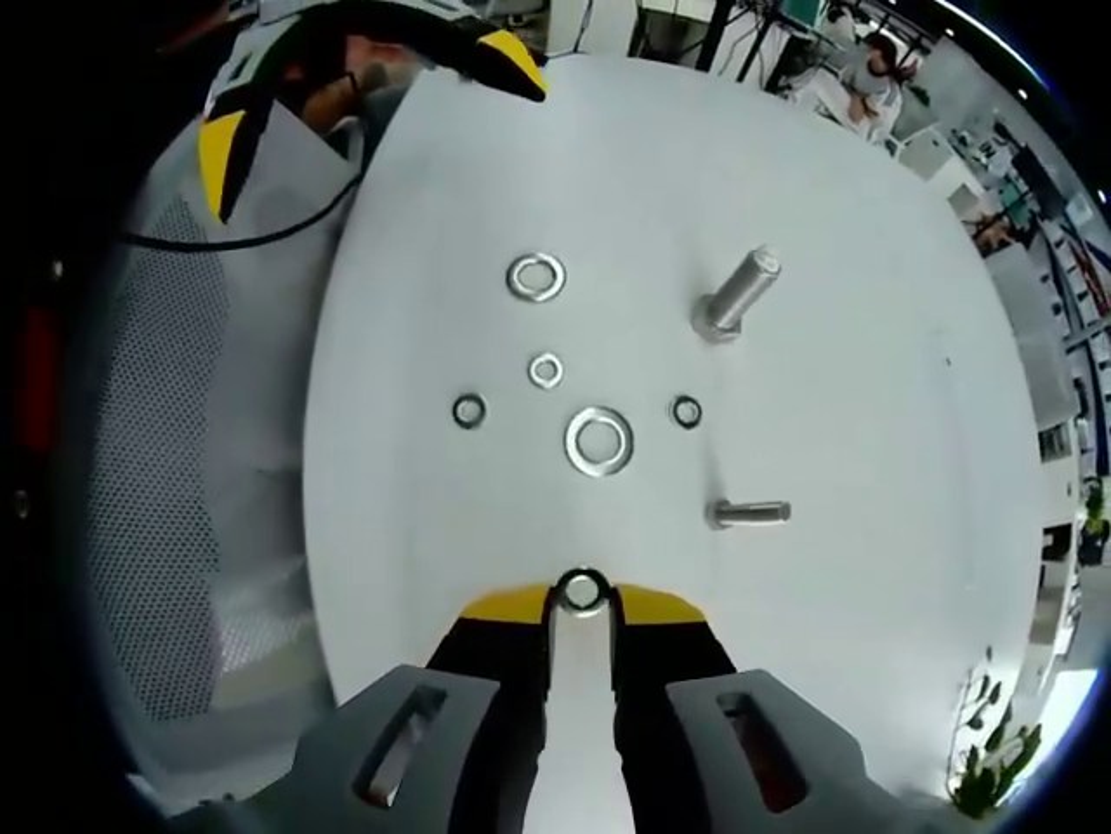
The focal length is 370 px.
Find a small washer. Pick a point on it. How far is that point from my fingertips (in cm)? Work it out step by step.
Where the fingertips would meet: pixel (580, 594), depth ≈ 12.5 cm
Small washer: pixel (539, 259), depth ≈ 20.9 cm
Forward = object depth - fingertip depth = 20.9 - 12.5 = 8.4 cm
Right of the fingertips ≈ -2.2 cm
Down from the fingertips ≈ -16.3 cm
Distance = √(forward² + right² + down²) = √(8.4² + (-2.2)² + (-16.3)²) = 18.5 cm
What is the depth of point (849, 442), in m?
0.200
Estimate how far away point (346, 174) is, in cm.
21.1
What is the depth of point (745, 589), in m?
0.174
